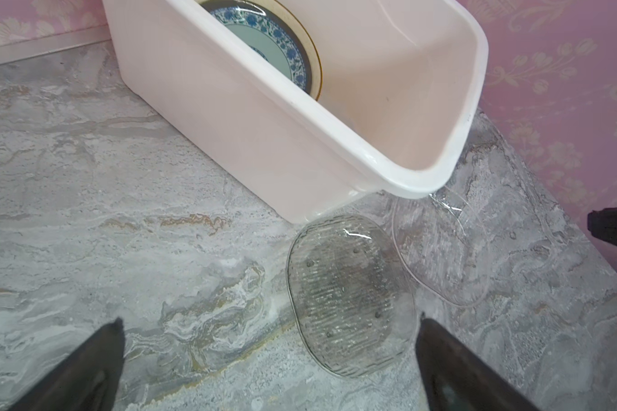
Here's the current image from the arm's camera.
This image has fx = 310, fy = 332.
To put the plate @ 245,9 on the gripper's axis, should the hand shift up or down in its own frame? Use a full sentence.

To aim directly at the plate @ 245,9, the end effector must shift, in its own frame, up.

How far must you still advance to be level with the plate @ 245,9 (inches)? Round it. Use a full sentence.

Along the tool axis, the plate @ 245,9 sits beyond the tool tip by 13 in.

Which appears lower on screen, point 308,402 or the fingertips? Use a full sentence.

Point 308,402 is lower in the photo.

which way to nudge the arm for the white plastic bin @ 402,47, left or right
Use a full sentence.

Compared with the jaws, the white plastic bin @ 402,47 is off to the right.

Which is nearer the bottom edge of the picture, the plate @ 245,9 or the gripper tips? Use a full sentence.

The gripper tips are closer to the bottom edge than the plate @ 245,9.

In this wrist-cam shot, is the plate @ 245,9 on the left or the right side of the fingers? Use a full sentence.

The side of the gripper that the plate @ 245,9 is on is the left.

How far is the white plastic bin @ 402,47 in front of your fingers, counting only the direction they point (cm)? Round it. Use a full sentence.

To be level with the white plastic bin @ 402,47, the gripper must still advance 29 cm.

